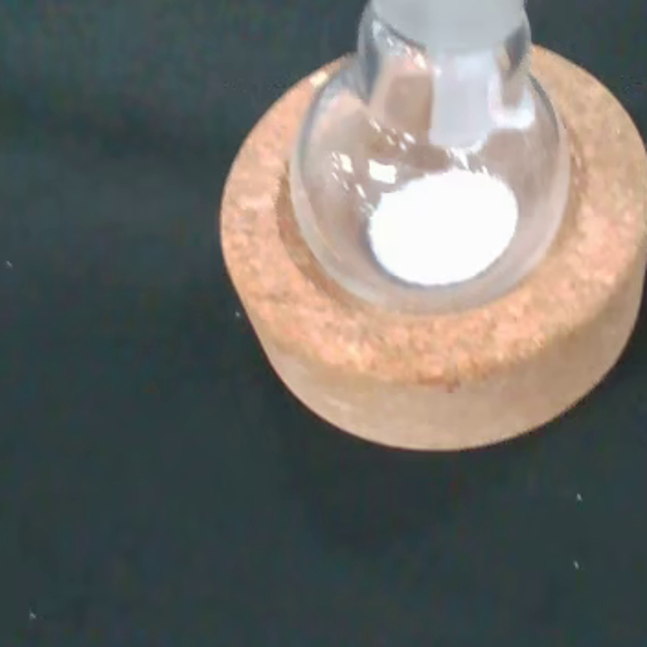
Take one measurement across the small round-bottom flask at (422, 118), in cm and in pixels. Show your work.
Actual size ≈ 4.3 cm
Endpoints: (306, 118), (556, 118)
Apparent size = 556 − 306 = 250 px
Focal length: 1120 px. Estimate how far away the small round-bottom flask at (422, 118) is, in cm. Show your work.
Distance from the camera = focal length × actual size ÷ apparent size = 1120 × 4.3 ÷ 250 = 19.3 cm
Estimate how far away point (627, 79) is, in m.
0.25
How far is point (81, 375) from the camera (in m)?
0.23
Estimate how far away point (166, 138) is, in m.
0.26
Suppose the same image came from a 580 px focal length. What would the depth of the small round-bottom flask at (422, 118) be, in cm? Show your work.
Distance from the camera = focal length × actual size ÷ apparent size = 580 × 4.3 ÷ 250 = 10.0 cm
